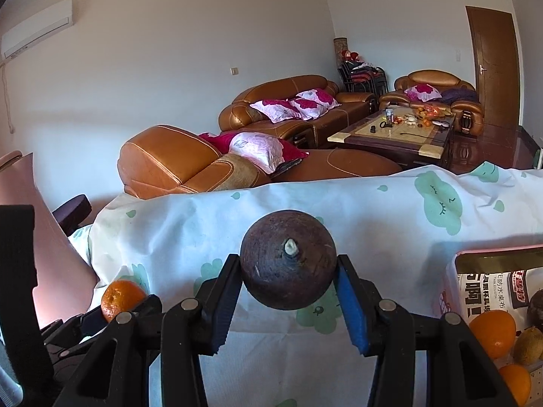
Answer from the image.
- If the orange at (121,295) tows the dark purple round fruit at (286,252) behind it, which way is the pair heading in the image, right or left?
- Left
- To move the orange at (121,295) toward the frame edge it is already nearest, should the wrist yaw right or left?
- Right
